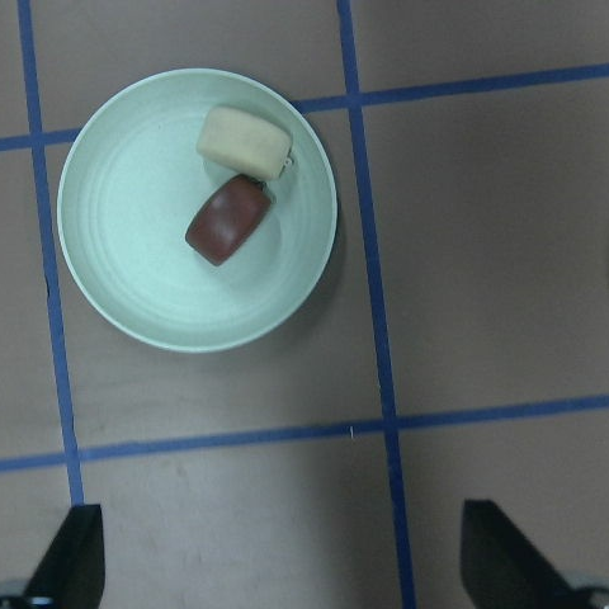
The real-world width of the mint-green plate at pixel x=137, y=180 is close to 202 millimeters.
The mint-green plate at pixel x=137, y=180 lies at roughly 442 millimeters from the camera.
